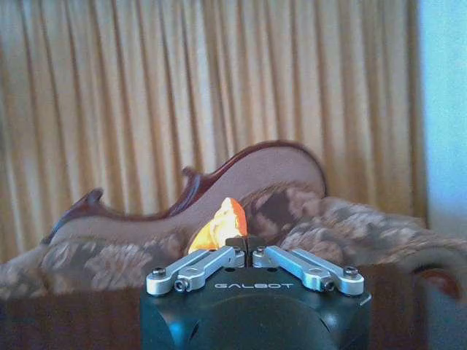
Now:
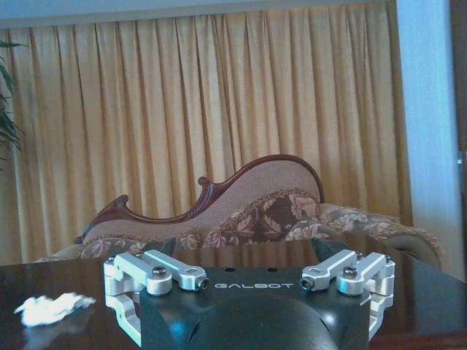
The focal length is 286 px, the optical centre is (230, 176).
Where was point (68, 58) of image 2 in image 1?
[34, 31]
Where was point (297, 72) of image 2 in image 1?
[298, 46]
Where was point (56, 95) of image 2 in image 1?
[23, 74]
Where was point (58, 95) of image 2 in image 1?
[25, 74]
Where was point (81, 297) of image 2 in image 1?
out of view
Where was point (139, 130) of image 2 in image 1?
[119, 114]
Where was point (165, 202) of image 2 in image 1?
[149, 195]
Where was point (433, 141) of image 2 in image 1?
[458, 124]
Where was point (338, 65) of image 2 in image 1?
[346, 37]
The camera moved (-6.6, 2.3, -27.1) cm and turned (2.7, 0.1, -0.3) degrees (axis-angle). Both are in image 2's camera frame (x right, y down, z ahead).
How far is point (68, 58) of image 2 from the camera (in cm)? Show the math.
Match in image 1: (34, 31)
Lens distortion: small
With the camera's turn undone = (34, 31) rotated by (-2.7, -0.1, 0.3) degrees = (38, 46)
Parallax in x = 38 - 68 = -30 px
Pixels from centre = 38 - 230 = -192 px
Depth = (focal length * move right - pixels from centre * move ahead) / parallax = (286 * (-6.6) - (-192) * (-27.1)) / (-30) = (-1887.6 - 5203.2) / (-30) = -7090.8 / (-30) = 236.4 cm
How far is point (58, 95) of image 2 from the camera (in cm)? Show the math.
Match in image 1: (25, 74)
Lens distortion: small
With the camera's turn undone = (25, 74) rotated by (-2.7, -0.1, 0.3) degrees = (28, 88)
Parallax in x = 28 - 58 = -30 px
Pixels from centre = 28 - 230 = -202 px
Depth = (focal length * move right - pixels from centre * move ahead) / parallax = (286 * (-6.6) - (-202) * (-27.1)) / (-30) = (-1887.6 - 5474.2) / (-30) = -7361.8 / (-30) = 245.4 cm
